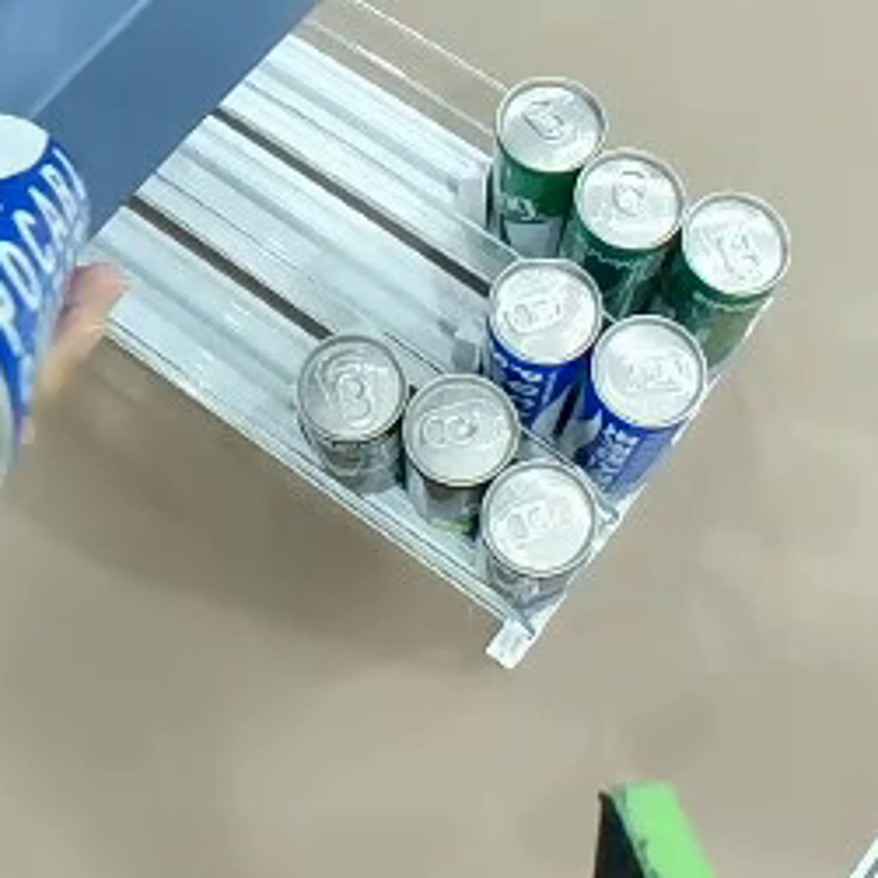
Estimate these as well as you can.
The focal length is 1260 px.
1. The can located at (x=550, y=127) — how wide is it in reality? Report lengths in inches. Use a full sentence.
In reality, the can located at (x=550, y=127) is 1.5 in wide.
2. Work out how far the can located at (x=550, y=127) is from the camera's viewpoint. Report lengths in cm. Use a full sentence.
The camera is separated from the can located at (x=550, y=127) by 57.0 cm.
